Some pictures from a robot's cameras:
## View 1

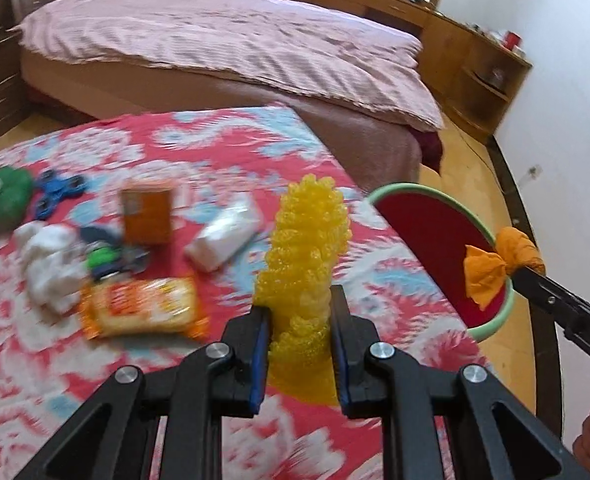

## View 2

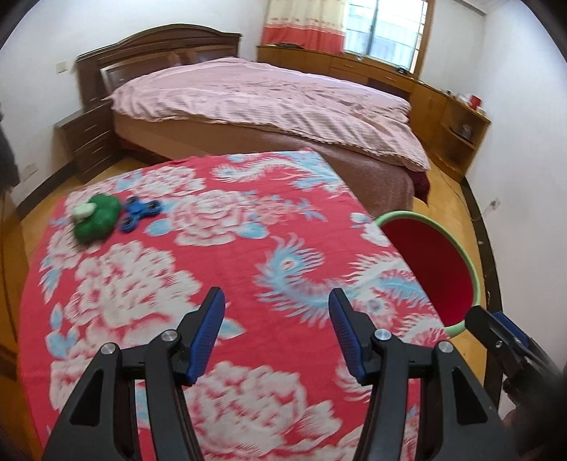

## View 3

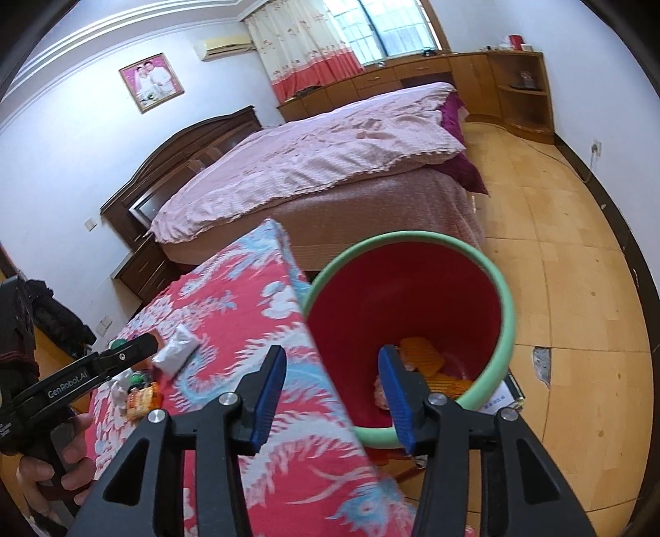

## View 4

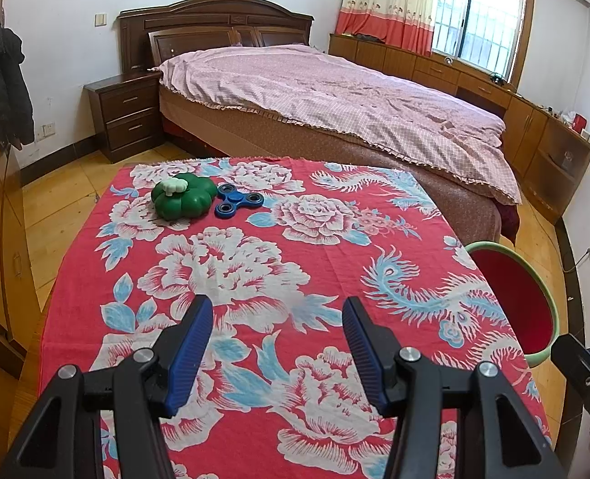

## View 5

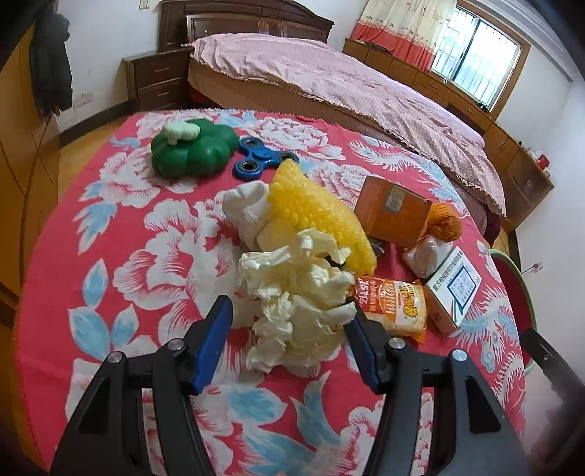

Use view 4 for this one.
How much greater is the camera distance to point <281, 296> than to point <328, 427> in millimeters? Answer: Approx. 94 mm.
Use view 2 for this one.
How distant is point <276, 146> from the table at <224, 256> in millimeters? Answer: Approx. 640 mm.
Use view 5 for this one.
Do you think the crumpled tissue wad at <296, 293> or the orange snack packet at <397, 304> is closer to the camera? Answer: The crumpled tissue wad.
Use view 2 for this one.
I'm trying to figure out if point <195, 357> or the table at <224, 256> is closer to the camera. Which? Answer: Point <195, 357>.
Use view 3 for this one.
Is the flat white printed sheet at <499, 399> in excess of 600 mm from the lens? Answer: No.
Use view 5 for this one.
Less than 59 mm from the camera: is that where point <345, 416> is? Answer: No.
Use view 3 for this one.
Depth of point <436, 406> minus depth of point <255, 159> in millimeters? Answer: Approx. -1468 mm.
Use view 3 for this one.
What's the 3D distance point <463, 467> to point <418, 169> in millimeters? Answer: Approx. 660 mm.
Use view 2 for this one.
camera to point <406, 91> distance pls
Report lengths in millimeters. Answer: Approx. 2114 mm.
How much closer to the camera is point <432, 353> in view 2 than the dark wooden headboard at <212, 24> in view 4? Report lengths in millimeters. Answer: 1615 mm.
